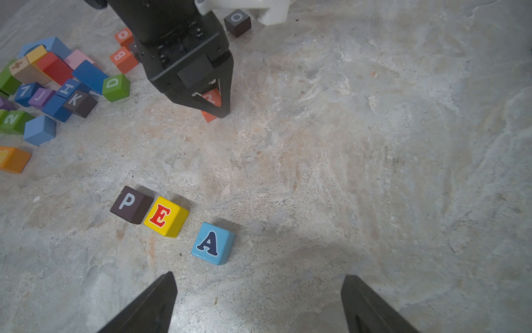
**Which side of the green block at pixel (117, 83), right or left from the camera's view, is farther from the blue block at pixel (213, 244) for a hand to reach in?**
left

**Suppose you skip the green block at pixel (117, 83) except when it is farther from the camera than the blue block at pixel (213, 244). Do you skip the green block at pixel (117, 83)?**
no

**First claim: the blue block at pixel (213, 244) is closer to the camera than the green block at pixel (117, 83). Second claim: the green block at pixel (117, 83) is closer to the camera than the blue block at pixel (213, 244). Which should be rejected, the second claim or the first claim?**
the second claim

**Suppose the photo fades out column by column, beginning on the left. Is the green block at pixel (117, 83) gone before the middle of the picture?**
yes

